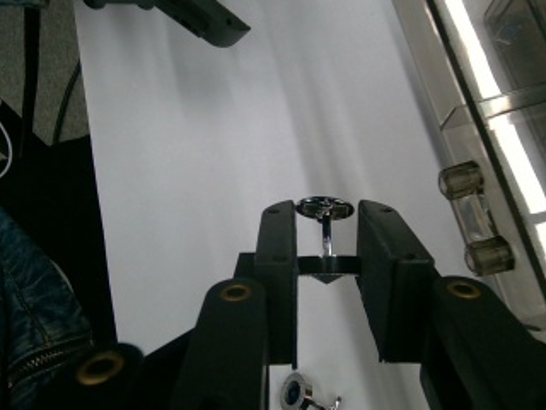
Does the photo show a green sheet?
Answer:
no
Is there a white sheet in this image?
Answer:
yes
Report the depth value at pixel <383, 118>. [millimeters]
Answer:
207 millimetres
How far from the camera would you say pixel <420, 216> is? [millimeters]
Answer:
193 millimetres
